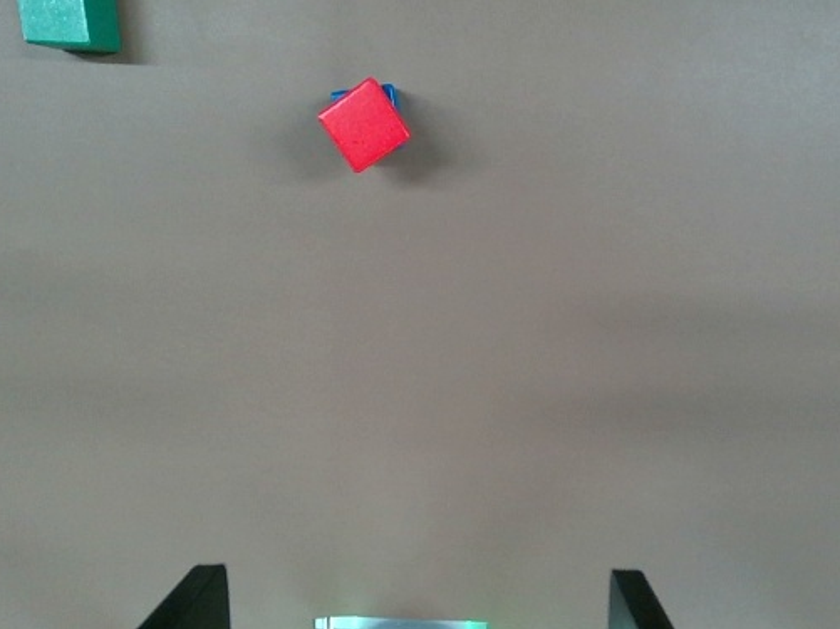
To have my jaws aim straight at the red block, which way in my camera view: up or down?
up
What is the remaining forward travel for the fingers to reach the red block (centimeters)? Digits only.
32.6
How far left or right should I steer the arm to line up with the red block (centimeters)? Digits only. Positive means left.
6.1
